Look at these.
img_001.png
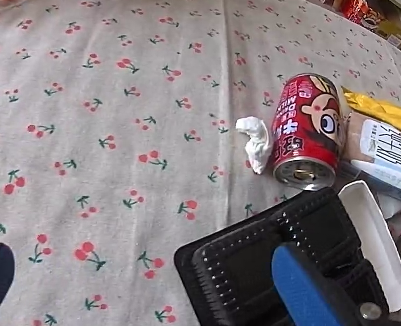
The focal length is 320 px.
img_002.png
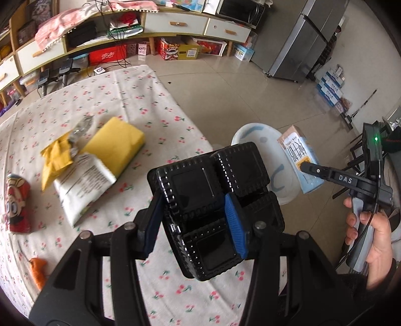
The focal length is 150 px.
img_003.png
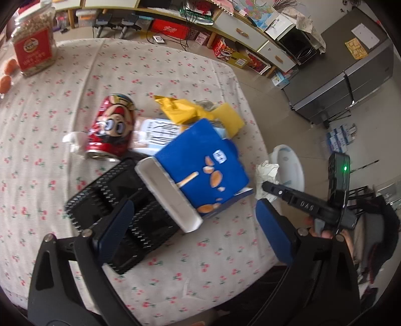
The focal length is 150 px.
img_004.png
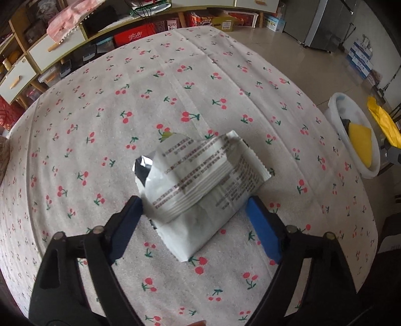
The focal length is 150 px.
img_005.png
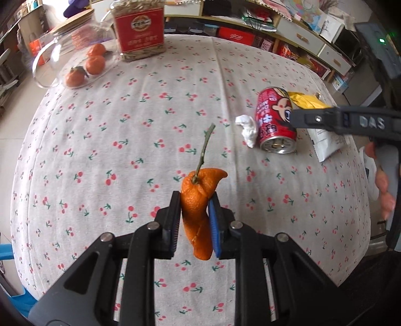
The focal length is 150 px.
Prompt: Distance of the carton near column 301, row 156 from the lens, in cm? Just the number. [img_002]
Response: 22.6

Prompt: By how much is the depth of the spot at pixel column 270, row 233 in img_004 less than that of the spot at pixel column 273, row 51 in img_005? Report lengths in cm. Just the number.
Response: 85.5

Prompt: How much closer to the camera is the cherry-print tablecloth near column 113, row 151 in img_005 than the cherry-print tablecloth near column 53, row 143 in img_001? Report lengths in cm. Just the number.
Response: 3.0

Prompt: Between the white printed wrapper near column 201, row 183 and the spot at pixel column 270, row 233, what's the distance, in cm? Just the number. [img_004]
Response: 5.3

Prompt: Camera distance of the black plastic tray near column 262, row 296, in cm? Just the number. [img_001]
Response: 15.2

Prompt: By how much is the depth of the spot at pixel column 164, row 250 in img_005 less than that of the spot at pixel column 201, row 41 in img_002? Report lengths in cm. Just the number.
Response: 97.8

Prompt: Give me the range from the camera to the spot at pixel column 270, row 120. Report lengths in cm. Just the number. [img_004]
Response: 14.2

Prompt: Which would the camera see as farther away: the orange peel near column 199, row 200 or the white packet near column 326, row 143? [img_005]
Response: white packet

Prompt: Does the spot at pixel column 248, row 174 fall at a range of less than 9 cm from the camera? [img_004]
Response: No.

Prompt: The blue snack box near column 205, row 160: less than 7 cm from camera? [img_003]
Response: No.

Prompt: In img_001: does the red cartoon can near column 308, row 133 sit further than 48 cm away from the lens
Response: No.

